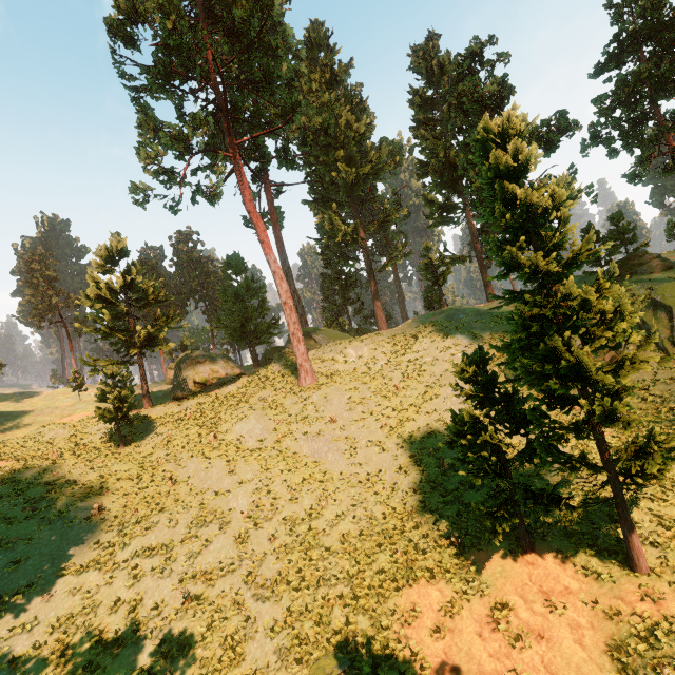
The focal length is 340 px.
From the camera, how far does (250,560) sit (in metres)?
15.7

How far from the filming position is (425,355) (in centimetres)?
3158

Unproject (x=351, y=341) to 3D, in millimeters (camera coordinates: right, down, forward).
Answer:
(1614, 418, 38250)

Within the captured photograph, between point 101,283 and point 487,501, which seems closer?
point 487,501

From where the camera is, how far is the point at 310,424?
24.4 m

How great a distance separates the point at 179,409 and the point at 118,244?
54.3 ft

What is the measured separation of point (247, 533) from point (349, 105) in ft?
191

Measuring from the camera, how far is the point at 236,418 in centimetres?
2688

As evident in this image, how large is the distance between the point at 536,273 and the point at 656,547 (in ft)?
35.8

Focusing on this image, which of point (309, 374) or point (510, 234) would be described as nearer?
point (510, 234)

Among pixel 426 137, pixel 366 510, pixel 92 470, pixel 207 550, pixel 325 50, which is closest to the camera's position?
pixel 207 550

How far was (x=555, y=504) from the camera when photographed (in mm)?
11992

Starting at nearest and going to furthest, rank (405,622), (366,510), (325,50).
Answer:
(405,622) < (366,510) < (325,50)

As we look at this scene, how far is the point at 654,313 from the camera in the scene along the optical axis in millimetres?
22031

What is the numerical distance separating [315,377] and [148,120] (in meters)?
24.4

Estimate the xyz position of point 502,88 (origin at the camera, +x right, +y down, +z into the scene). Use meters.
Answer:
(12.46, -18.82, 25.47)

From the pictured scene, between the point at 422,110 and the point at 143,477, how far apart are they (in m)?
56.2

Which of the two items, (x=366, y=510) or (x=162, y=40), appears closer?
(x=366, y=510)

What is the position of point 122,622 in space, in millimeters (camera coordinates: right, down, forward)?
(-8754, 11636, 13766)

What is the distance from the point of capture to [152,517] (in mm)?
17812

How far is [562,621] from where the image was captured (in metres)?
11.2

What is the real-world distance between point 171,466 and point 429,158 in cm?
4869

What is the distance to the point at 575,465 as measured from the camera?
449 inches
